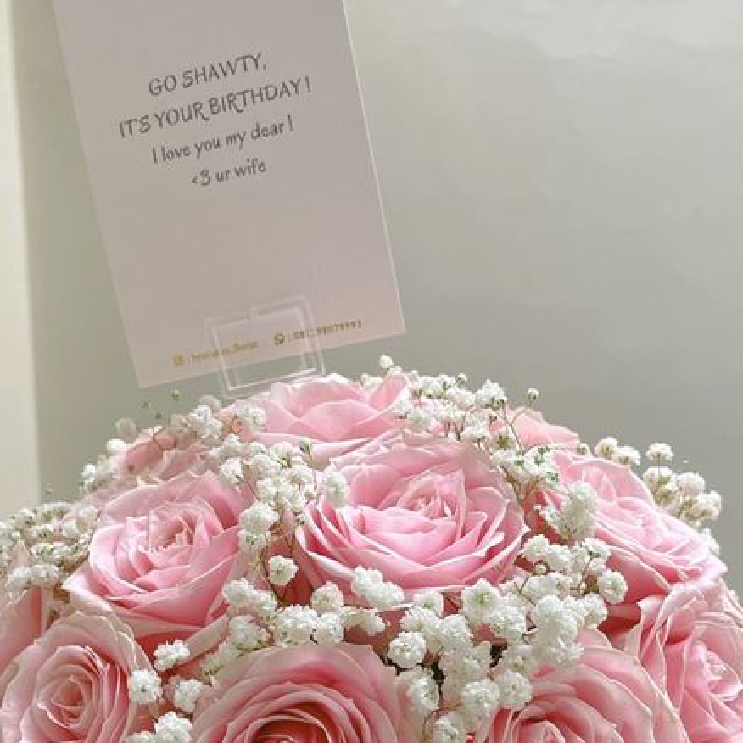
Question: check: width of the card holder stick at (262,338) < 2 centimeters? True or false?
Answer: False.

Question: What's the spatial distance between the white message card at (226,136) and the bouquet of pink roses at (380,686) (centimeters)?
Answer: 23.1

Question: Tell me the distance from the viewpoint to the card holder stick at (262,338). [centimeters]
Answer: 63.2

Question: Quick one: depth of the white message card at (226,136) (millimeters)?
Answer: 611

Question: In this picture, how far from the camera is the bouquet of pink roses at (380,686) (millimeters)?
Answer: 488

